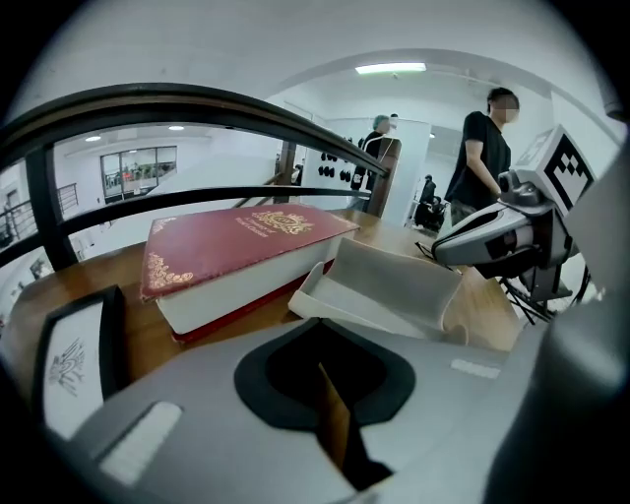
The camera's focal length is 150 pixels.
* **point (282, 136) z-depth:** 0.347m
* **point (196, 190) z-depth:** 0.265m
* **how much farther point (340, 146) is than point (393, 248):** 0.197m
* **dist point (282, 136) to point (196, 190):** 0.263m
